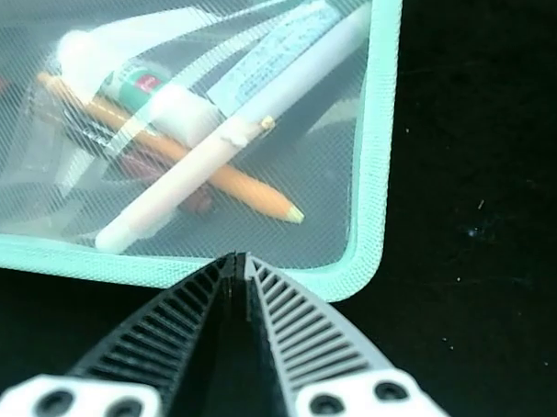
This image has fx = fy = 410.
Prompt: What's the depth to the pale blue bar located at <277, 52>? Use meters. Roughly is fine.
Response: About 0.20 m.

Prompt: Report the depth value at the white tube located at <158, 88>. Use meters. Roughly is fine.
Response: Approximately 0.20 m.

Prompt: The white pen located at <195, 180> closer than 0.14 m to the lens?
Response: no

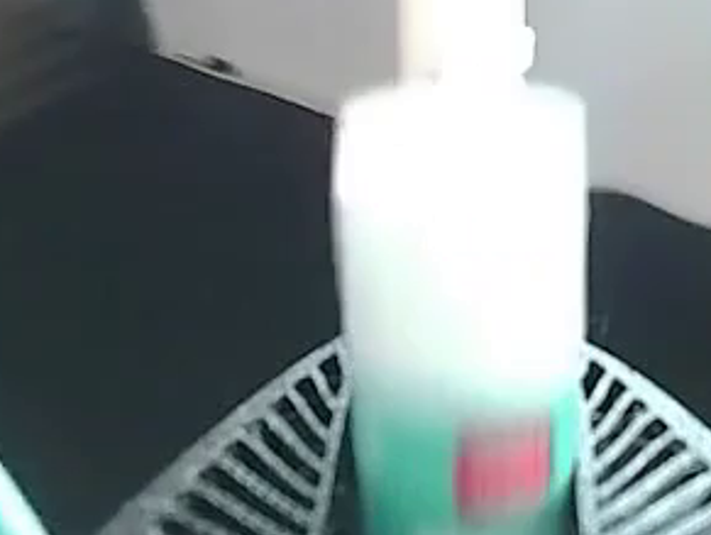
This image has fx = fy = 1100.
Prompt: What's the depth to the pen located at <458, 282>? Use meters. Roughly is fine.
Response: About 0.10 m.

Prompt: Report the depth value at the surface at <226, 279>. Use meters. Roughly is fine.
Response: Approximately 0.63 m.

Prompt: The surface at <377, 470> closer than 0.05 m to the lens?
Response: no

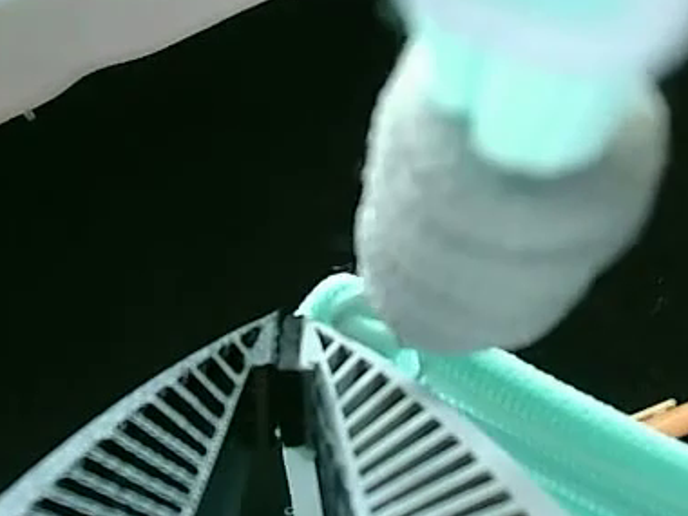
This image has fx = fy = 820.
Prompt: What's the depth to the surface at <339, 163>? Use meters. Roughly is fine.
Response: About 0.43 m.

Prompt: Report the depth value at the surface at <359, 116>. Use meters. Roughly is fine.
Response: Approximately 0.44 m.

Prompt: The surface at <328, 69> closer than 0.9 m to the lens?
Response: yes

